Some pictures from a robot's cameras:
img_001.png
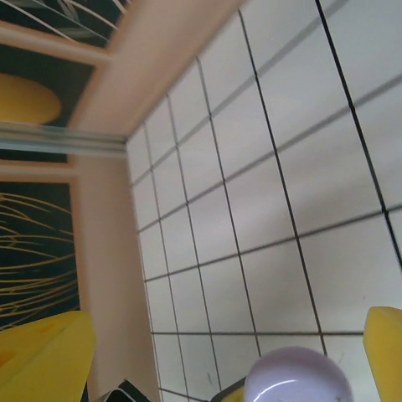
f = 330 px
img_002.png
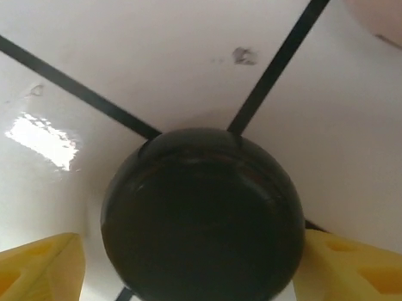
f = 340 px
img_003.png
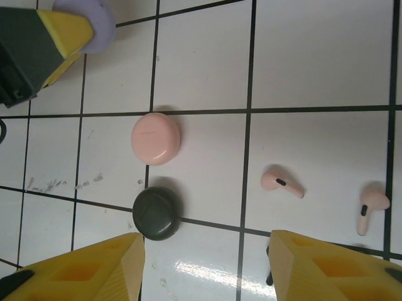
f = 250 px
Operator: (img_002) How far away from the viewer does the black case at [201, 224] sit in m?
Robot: ~0.074 metres
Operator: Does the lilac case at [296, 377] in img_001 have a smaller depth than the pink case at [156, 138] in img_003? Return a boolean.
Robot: true
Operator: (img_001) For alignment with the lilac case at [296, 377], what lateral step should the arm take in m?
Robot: right: 0.031 metres
